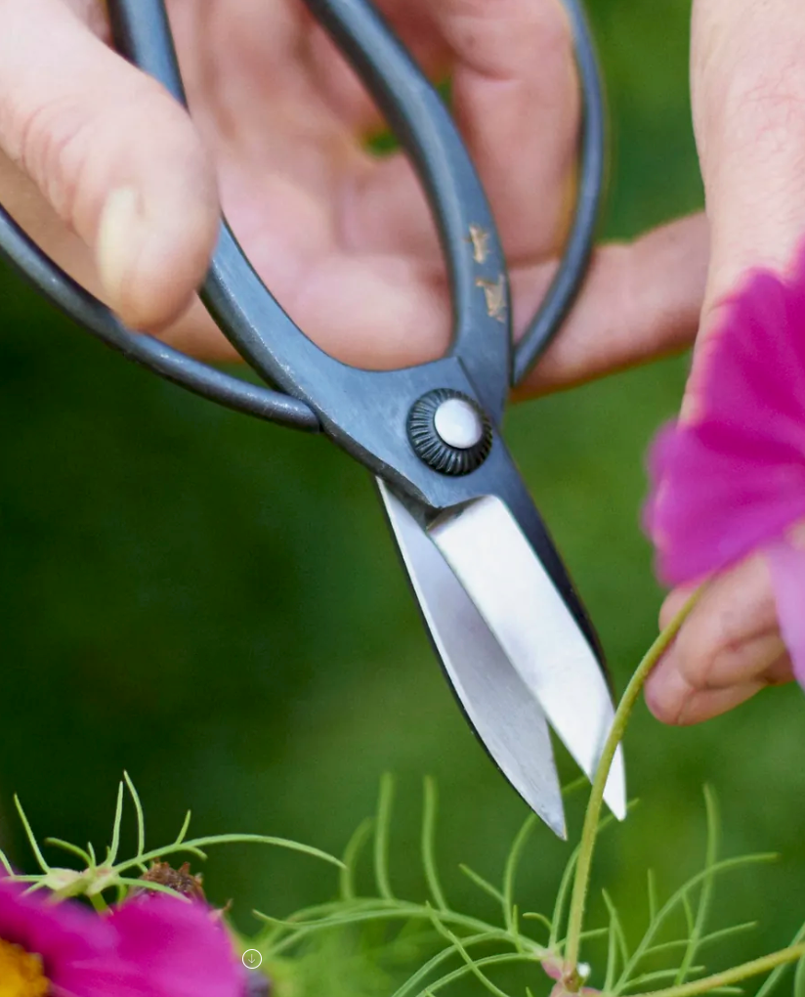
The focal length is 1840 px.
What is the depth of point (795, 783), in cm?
42.2
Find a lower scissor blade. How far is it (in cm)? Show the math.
Pixel: (480, 670)
Opposite edges: (381, 482), (563, 835)
Size in the image = sqrt((563 - 381)^2 + (835 - 482)^2) = 397 px
Actual size ≈ 6.1 cm
Depth = focal length * actual size / size in the image = 1840 * 6.1 / 397 = 28.3 cm
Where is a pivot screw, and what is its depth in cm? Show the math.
Pixel: (449, 432)
Opposite edges: (420, 398), (479, 466)
Size in the image = sqrt((479 - 420)^2 + (466 - 398)^2) = 90 px
Actual size ≈ 1.4 cm
Depth = focal length * actual size / size in the image = 1840 * 1.4 / 90 = 28.6 cm
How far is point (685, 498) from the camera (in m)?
0.229
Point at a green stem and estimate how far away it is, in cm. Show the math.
Pixel: (598, 792)
Opposite edges: (568, 986), (699, 588)
Size in the image = sqrt((699 - 568)^2 + (986 - 588)^2) = 419 px
Actual size ≈ 5.2 cm
Depth = focal length * actual size / size in the image = 1840 * 5.2 / 419 = 22.8 cm
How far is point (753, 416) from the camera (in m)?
0.229
